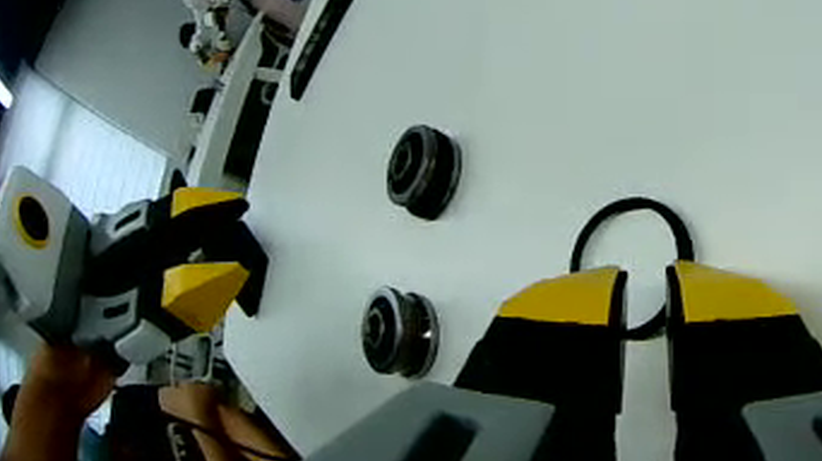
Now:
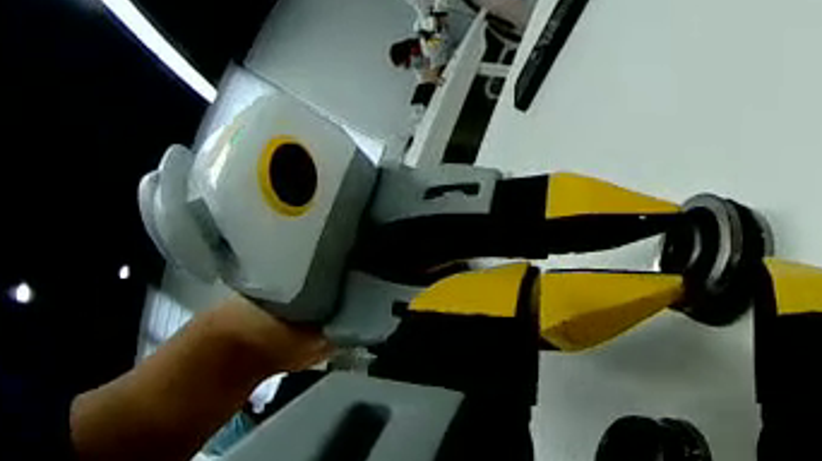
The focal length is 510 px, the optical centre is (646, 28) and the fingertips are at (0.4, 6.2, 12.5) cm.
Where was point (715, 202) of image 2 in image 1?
[423, 130]
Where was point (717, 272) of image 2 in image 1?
[419, 176]
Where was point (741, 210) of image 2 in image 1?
[439, 135]
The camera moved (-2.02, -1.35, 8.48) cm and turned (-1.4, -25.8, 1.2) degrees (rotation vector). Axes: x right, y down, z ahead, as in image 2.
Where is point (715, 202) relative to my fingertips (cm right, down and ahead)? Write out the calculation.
Match in image 1: (423, 130)
Lens distortion: significant, but it mostly cancels in the depth
Corrected for the turn = (423, 130) rotated by (1.4, 25.8, -1.2) degrees = (668, 111)
Parallax in y = 111 − 202 = -91 px
Pixels from centre = 111 − 28 = 83 px
Depth = (focal length × move down − pixels from centre × move ahead) / parallax = (510 × (-1.35) − 83 × 8.48) / (-91) = (-688.5 − 703.84) / (-91) = -1392.34 / (-91) = 15.3 cm
Right of the camera ≈ 2.1 cm
Down from the camera ≈ 5.5 cm
From the fingertips = (right, down, depth) − fingertips = (2.1, 5.5, 15.3) − (0.4, 6.2, 12.5) = (1.7, -0.7, 2.8) cm
Between the fingers? no
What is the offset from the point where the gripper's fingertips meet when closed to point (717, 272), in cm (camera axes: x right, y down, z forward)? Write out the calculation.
Match in image 1: (419, 176)
Lens distortion: significant, but it mostly cancels in the depth
Corrected for the turn = (419, 176) rotated by (1.4, 25.8, -1.2) degrees = (665, 153)
Parallax in y = 153 − 272 = -119 px
Pixels from centre = 153 − 28 = 125 px
Depth = (focal length × move down − pixels from centre × move ahead) / parallax = (510 × (-1.35) − 125 × 8.48) / (-119) = (-688.5 − 1060) / (-119) = -1748.5 / (-119) = 14.7 cm
Right of the camera ≈ 2.2 cm
Down from the camera ≈ 7.7 cm
From the fingertips = (right, down, depth) − fingertips = (2.2, 7.7, 14.7) − (0.4, 6.2, 12.5) = (1.8, 1.5, 2.2) cm
Between the fingers? no
